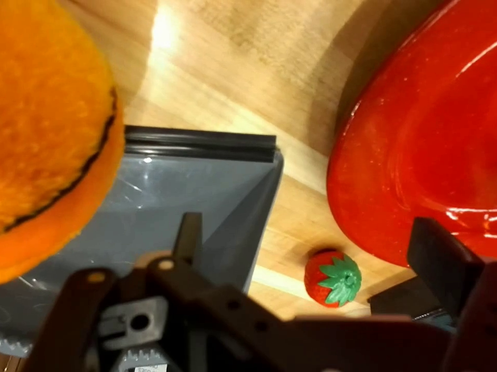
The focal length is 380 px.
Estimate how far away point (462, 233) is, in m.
0.257
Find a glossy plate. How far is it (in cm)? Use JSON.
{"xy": [428, 139], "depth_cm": 20.6}
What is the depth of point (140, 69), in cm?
18.3
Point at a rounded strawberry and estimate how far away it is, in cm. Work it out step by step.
Location: (332, 279)
Edge pixels: (305, 265), (358, 291)
Span in the image = sqrt((358 - 305)^2 + (291 - 265)^2) = 59 px
Actual span ≈ 4.4 cm
Distance from the camera = focal length * actual span / span in the image = 380 * 4.4 / 59 = 28.3 cm
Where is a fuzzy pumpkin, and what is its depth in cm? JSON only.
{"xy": [10, 135], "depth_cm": 10.9}
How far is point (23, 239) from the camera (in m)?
0.129
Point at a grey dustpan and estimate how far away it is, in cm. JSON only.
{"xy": [164, 198], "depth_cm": 24.7}
